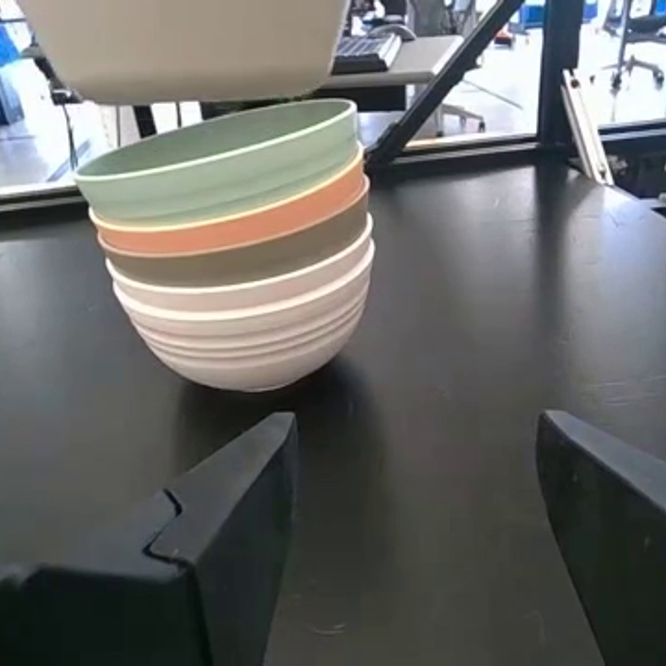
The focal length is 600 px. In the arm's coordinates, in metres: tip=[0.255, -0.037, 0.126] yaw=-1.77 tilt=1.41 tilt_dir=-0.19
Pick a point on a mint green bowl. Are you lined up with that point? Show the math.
Mint green bowl: at (235, 163)
Spot straight below the gripper: below the picture
Error right in the picture ≈ -0.067 m
Error up in the picture ≈ 0.182 m
Picture right, in the arm's axes = (cos(yaw), sin(yaw)) = (cos(-1.77), sin(-1.77)) = (-0.198, -0.980)
Picture up, in the arm's axes = (-sin(yaw), cos(yaw)) = (0.980, -0.198)
Move = error right × picture right + error up × picture up = -0.067 × (-0.198, -0.980) + 0.182 × (0.980, -0.198) = (0.192, 0.030) m
New position = tip + move = (0.255, -0.037) + (0.192, 0.030) = (0.447, -0.007) m
Length of the move = √(0.192² + 0.030²) = 0.194 m
Lined up (within 0.02 m)? 0.194 ≥ 0.02, so no
